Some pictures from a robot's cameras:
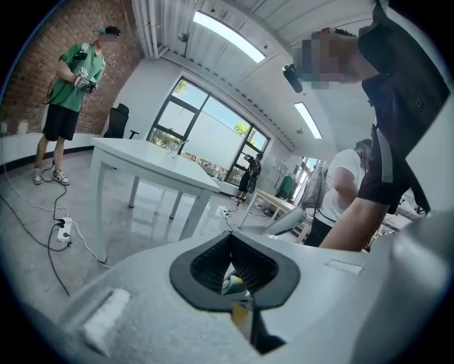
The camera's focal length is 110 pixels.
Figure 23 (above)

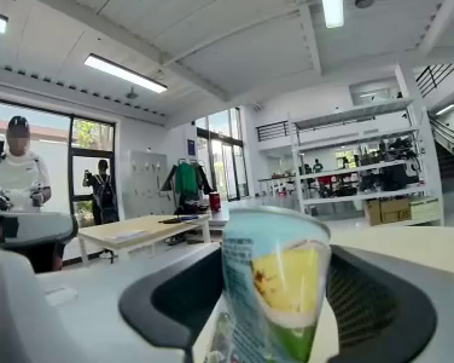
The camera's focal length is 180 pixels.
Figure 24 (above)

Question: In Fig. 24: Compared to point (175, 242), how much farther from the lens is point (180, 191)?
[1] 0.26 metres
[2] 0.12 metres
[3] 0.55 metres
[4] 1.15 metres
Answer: [4]

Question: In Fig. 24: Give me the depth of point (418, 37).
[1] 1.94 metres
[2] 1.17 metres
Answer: [2]

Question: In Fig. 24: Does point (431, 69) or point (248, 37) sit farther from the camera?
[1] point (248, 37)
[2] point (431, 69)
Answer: [2]

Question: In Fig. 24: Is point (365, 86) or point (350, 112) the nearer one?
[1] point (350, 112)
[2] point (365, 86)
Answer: [1]

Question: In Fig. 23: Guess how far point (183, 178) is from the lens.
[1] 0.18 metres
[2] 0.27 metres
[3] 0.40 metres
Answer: [3]

